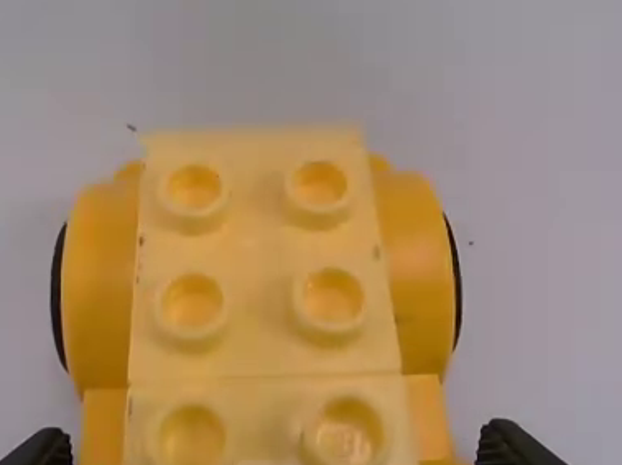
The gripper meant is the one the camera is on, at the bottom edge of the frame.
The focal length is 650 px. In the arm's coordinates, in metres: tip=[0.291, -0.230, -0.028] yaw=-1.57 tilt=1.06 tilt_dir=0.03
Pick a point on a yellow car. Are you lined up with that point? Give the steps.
Yellow car: pixel (262, 306)
Spot straight below the gripper: (275, 462)
Gap right in the image ≈ -0.001 m
Gap up in the image ≈ 0.010 m
Image right, in the arm's axes = (cos(yaw), sin(yaw)) = (cos(-1.57), sin(-1.57)) = (0.001, -1.000)
Image up, in the arm's axes = (-sin(yaw), cos(yaw)) = (1.000, 0.001)
Move = gap right × image right + gap up × image up = -0.001 × (0.001, -1.000) + 0.010 × (1.000, 0.001) = (0.010, 0.001) m
New position = tip + move = (0.291, -0.230) + (0.010, 0.001) = (0.301, -0.229) m
Distance to move = √(0.010² + 0.001²) = 0.010 m
Lined up (within 0.02 m)? 0.010 < 0.02, so yes
